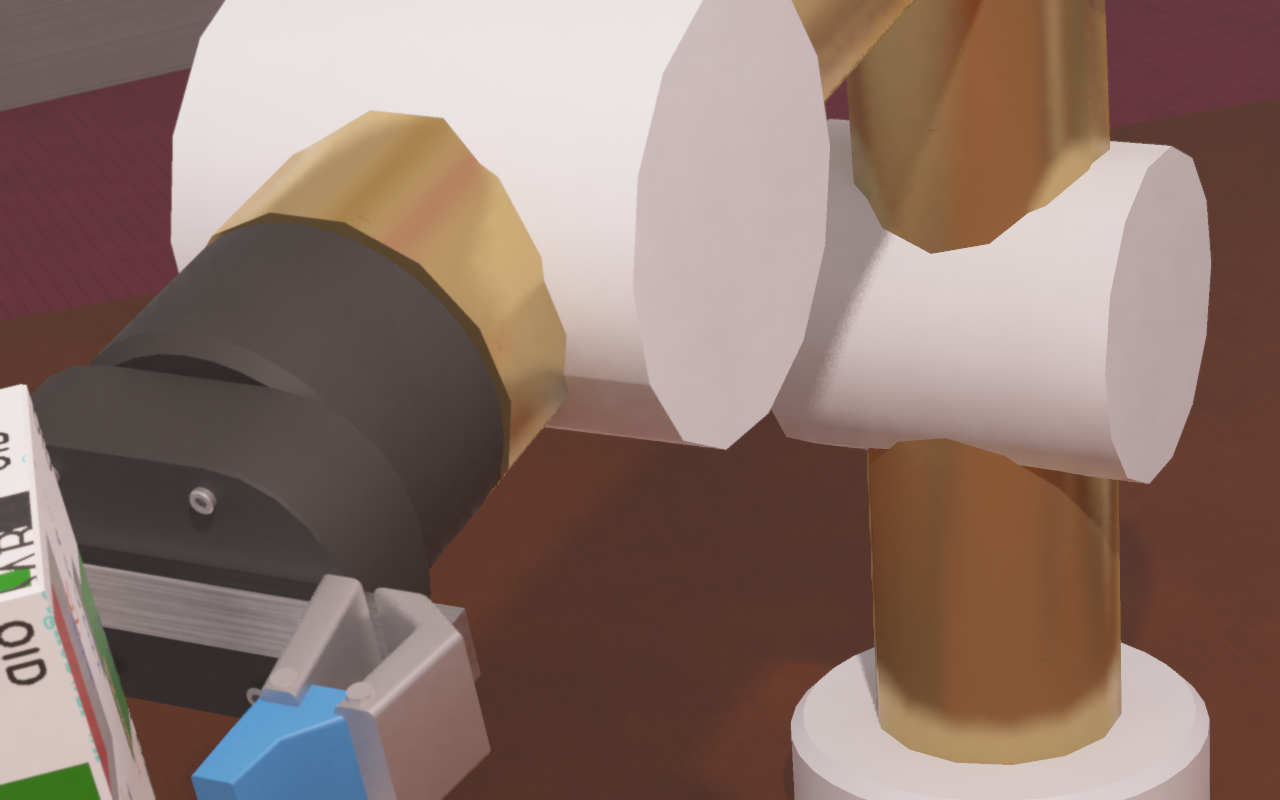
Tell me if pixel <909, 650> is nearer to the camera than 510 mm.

no

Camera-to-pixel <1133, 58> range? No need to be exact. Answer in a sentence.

The camera sees pixel <1133, 58> at a depth of 4219 mm.

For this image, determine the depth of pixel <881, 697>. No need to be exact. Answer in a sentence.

The camera is separated from pixel <881, 697> by 1074 mm.

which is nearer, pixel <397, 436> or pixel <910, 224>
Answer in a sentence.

For pixel <397, 436> versus pixel <910, 224>, closer to the camera is pixel <397, 436>.

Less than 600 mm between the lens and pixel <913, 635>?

no

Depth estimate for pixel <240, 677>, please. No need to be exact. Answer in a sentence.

The distance between the lens and pixel <240, 677> is 650 mm.

